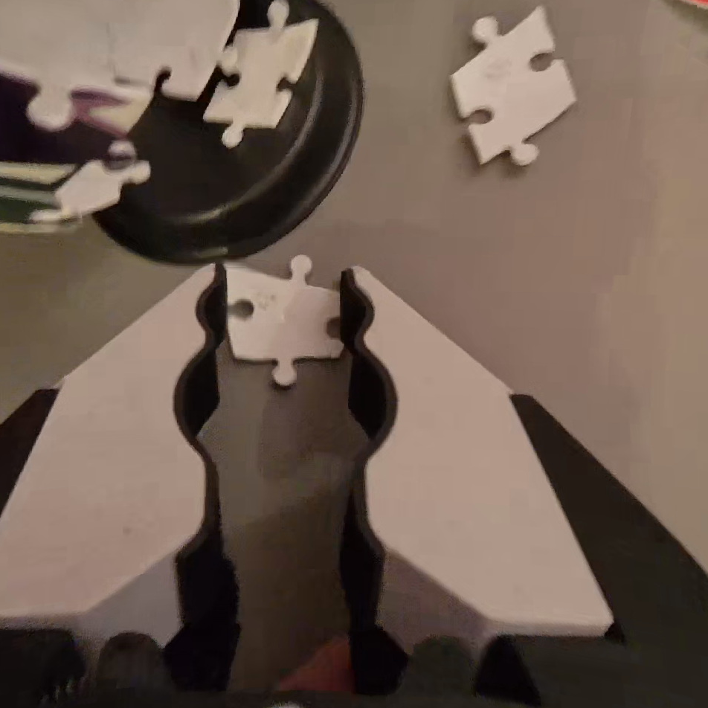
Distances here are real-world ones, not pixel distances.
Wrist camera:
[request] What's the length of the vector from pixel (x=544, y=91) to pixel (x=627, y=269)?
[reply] 4.9 centimetres
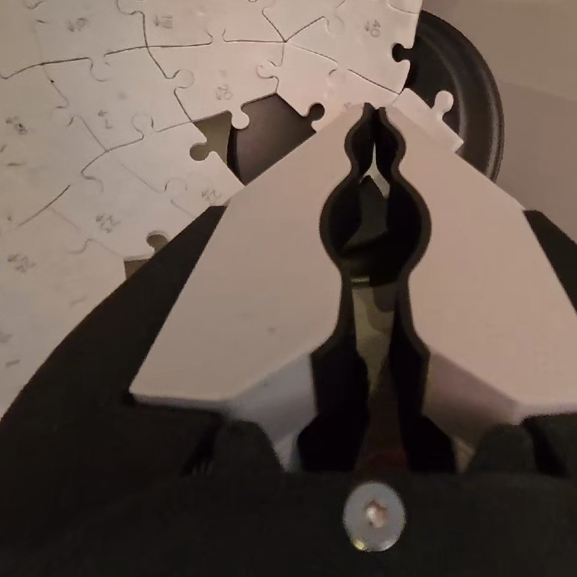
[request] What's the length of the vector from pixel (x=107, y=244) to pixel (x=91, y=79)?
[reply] 4.3 centimetres
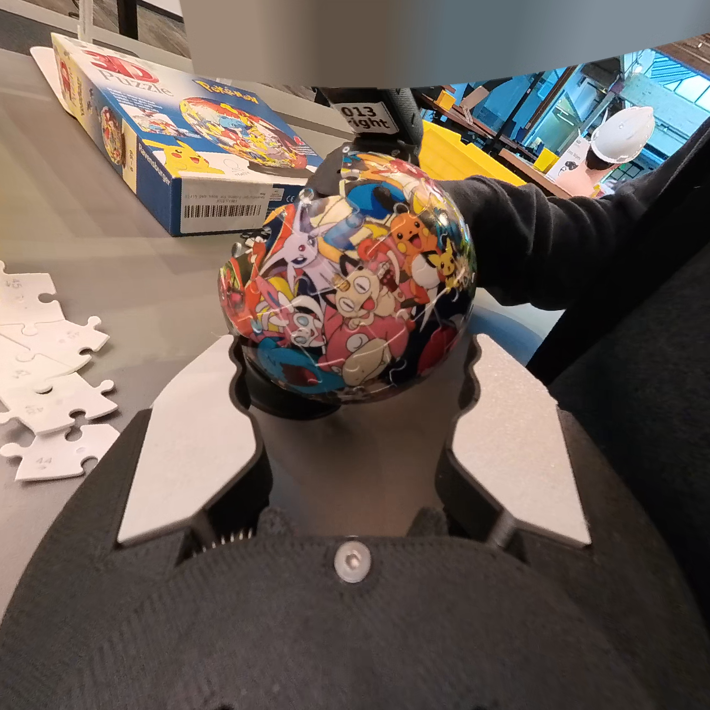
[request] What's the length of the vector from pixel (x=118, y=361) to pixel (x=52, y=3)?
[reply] 374.7 centimetres
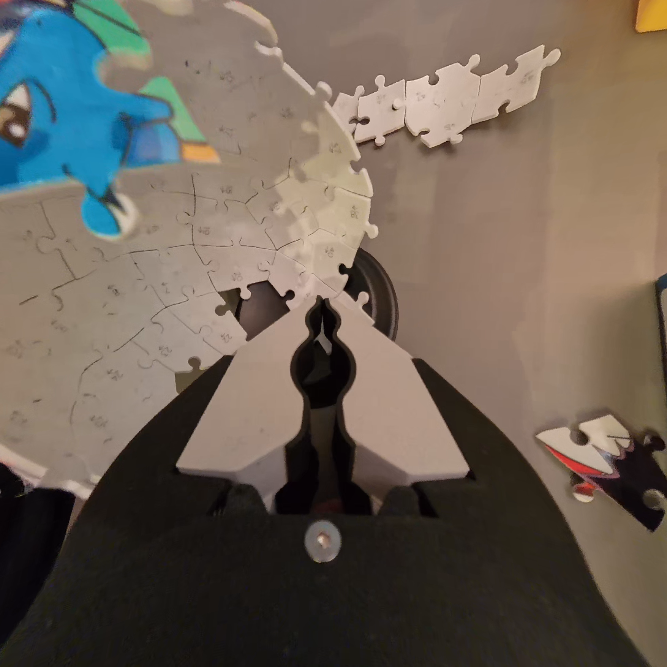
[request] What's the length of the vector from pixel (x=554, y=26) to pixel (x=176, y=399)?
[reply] 24.6 centimetres
